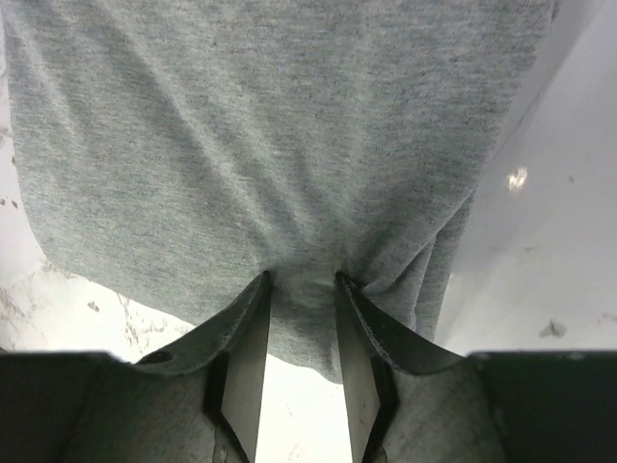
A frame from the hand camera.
How far are the surface at (369,341) and the surface at (335,271) from each other?
Answer:
~6.2 centimetres.
How far are the surface at (383,352) and the surface at (245,339) from each other?
Answer:
~3.5 centimetres.
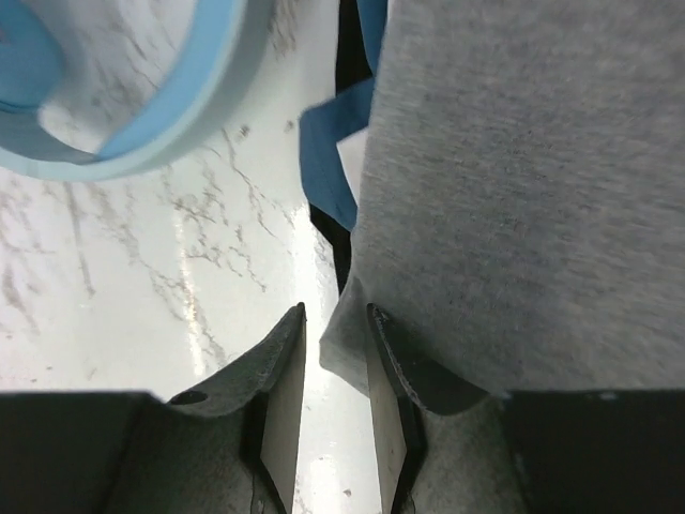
How far are the surface at (221,93) and the surface at (157,122) from each other?
Answer:
~2.9 centimetres.
How far are the surface at (392,38) and the surface at (349,371) from each other?
Answer:
~11.9 centimetres.
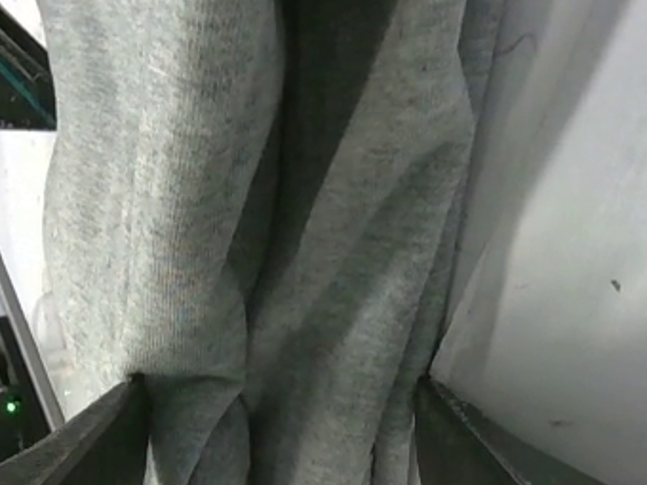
How far are the surface at (451,368) and the surface at (583,478) from each other?
Answer:
~5.0 centimetres.
How far are the surface at (362,318) and the surface at (240,23) from each other?
Answer:
~5.4 centimetres.
